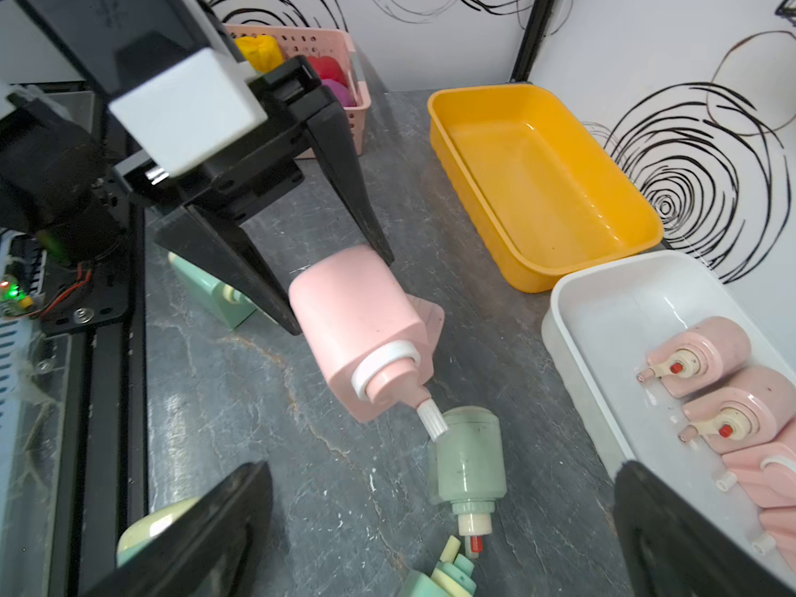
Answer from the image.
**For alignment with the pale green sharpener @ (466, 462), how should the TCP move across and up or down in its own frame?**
right: 0.018 m, down: 0.156 m

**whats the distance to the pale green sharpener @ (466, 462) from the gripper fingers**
around 0.200 m

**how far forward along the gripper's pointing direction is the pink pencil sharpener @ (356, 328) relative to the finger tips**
around 0.078 m

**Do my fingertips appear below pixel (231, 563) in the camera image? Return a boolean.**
false

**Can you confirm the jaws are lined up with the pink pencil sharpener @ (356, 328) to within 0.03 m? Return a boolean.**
false

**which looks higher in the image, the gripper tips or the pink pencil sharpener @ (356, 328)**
the pink pencil sharpener @ (356, 328)

